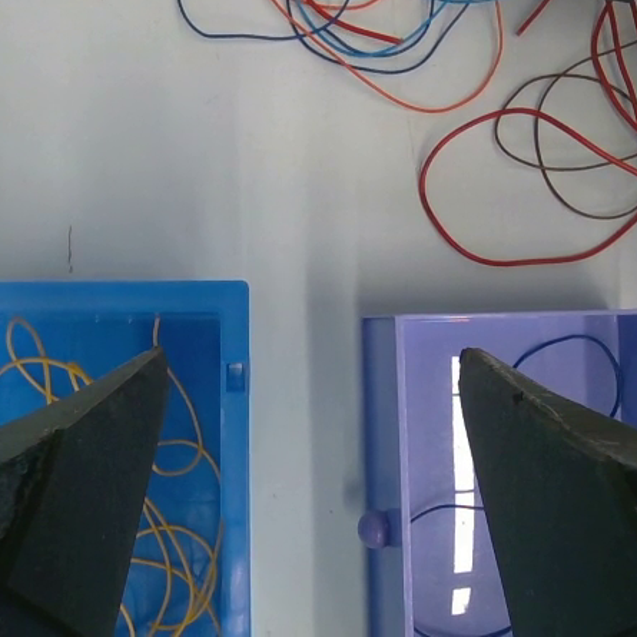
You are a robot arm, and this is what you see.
> How far off are the gripper fingertips from the purple plastic bin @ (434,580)? I need it in inches.
9.6 inches
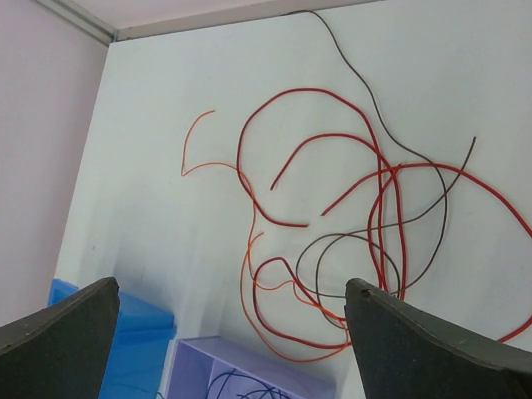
> How far off are the gripper fingertips from the purple plastic bin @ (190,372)? I need it in inches.
13.8 inches
